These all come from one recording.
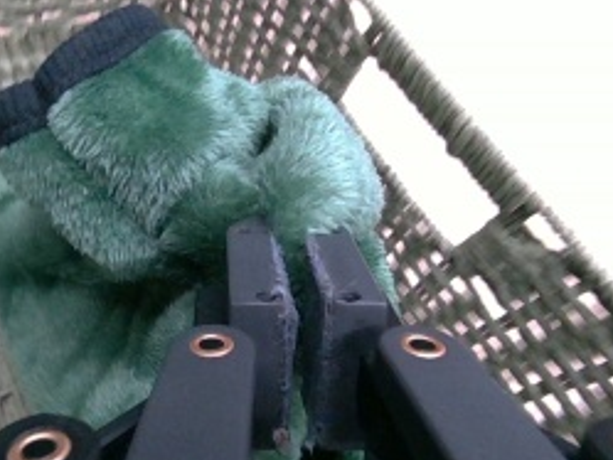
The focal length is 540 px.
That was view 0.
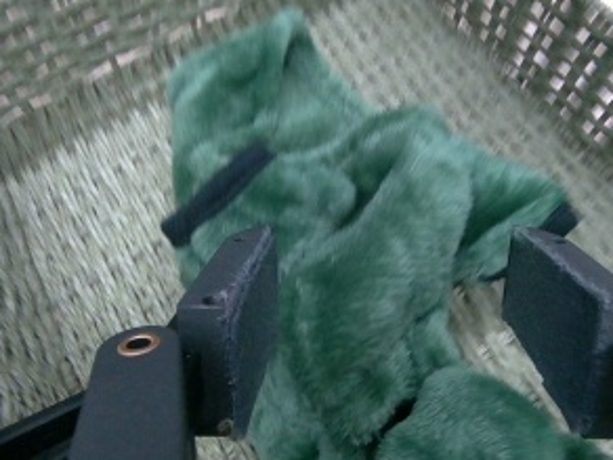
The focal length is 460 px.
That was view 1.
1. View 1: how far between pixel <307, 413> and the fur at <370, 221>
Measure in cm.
6.5 centimeters
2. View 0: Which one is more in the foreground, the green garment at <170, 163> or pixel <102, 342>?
The green garment at <170, 163>
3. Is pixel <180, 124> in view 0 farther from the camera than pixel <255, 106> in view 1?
No
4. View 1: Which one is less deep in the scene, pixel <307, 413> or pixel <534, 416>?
Pixel <534, 416>
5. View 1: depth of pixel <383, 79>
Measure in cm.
24.1 centimeters
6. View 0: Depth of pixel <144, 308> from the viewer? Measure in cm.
14.2 centimeters
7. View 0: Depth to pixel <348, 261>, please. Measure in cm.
9.3 centimeters
